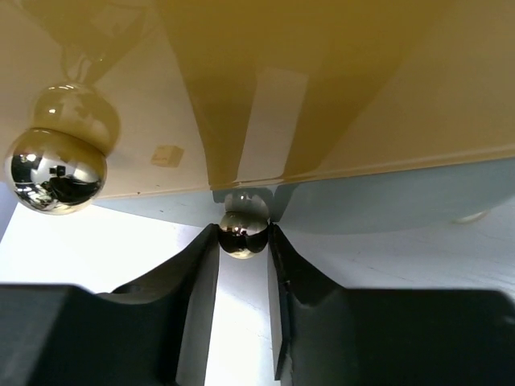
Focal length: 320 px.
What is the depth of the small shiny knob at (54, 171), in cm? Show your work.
Physical size ≈ 2.1 cm
Edges: (41, 211), (67, 134)
Size in pixels = √((67 − 41)² + (211 − 134)²) = 81 px
Distance = focal length × physical size ÷ size in pixels = 320 × 2.1 ÷ 81 = 8.3 cm
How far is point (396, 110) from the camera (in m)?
0.07
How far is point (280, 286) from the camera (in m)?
0.08
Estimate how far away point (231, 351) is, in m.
0.20
